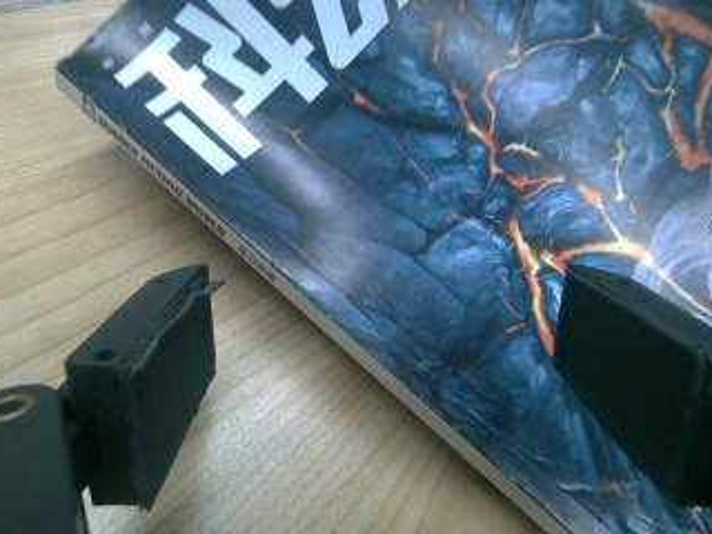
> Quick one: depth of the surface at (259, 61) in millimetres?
approx. 131 mm
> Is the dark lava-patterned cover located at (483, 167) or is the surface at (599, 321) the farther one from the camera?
the dark lava-patterned cover located at (483, 167)
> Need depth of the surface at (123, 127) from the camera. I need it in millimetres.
approx. 109 mm
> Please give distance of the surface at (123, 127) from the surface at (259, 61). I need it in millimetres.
approx. 42 mm
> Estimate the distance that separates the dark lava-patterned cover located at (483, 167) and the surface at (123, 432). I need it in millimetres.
approx. 104 mm
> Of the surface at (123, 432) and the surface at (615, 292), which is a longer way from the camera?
the surface at (615, 292)
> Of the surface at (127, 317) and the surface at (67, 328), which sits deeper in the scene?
the surface at (67, 328)
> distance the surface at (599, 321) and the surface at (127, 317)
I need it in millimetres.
approx. 76 mm
